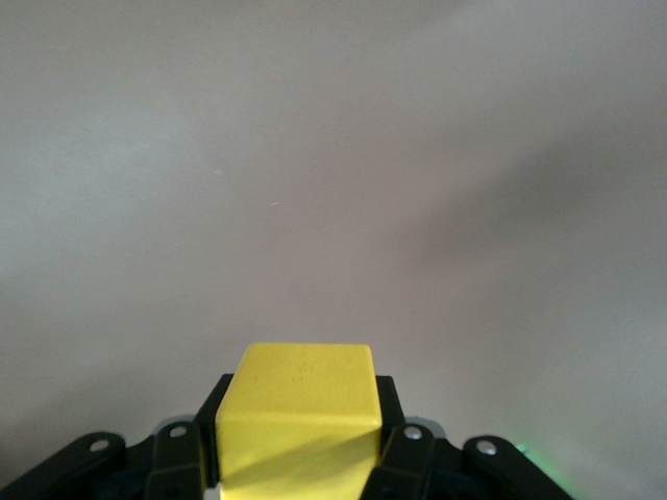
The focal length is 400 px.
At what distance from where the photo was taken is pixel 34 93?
1.332 ft

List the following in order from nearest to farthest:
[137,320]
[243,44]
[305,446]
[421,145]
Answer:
[305,446] → [243,44] → [421,145] → [137,320]

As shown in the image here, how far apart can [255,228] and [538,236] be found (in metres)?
0.329

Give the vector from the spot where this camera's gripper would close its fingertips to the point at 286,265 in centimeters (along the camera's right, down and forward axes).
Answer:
(-4.8, -4.4, 30.9)

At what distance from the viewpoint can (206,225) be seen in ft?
1.493

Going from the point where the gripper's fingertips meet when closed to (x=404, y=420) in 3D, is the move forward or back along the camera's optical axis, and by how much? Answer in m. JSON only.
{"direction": "back", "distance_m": 0.041}

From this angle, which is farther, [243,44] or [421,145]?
[421,145]

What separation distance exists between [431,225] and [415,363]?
18.3 cm

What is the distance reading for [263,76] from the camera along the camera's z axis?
1.341 ft

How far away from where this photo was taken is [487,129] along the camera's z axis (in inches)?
17.01

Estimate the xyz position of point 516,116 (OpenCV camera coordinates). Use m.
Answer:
(0.193, -0.145, 0.429)

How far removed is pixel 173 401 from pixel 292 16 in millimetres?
480

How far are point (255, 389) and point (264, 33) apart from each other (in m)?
0.374

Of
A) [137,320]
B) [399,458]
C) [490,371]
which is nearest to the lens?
[399,458]

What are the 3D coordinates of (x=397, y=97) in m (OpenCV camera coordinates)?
(0.064, -0.161, 0.420)

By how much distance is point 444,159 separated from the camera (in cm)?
44.1

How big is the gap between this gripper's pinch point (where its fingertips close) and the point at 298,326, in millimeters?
338

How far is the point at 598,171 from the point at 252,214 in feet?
1.285

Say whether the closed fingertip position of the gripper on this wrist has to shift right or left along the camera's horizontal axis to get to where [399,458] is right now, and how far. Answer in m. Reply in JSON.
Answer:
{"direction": "right", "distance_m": 0.027}

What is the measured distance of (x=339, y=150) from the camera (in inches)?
17.10

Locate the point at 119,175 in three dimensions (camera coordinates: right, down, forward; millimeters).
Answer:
(-235, -83, 434)

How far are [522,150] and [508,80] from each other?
7.5 centimetres

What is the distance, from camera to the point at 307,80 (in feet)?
1.351

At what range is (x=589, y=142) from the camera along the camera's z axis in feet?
1.441

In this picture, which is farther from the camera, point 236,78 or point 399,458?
point 236,78

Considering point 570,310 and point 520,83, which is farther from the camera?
point 570,310

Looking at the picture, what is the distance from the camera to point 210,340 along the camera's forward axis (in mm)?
500
